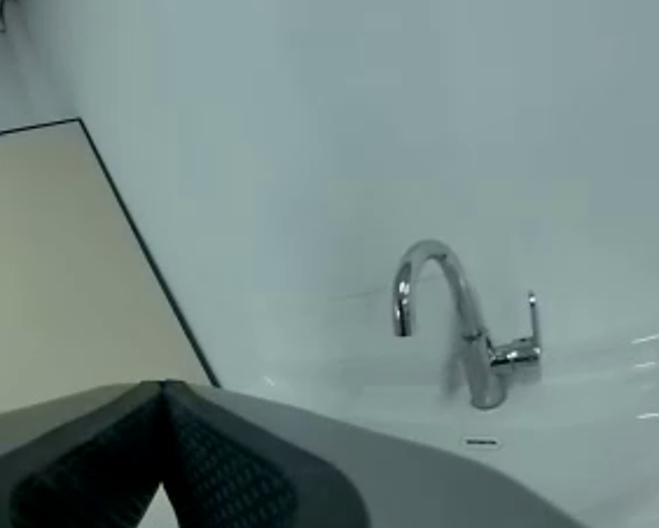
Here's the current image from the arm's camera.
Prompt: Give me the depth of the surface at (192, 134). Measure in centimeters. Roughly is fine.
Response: 74

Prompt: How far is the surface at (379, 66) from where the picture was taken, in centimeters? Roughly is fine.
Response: 50

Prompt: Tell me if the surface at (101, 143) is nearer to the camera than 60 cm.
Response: no

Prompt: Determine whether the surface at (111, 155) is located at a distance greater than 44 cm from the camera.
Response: yes

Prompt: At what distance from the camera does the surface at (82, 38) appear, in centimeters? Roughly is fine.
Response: 82

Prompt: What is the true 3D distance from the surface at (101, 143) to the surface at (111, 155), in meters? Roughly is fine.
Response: 0.07

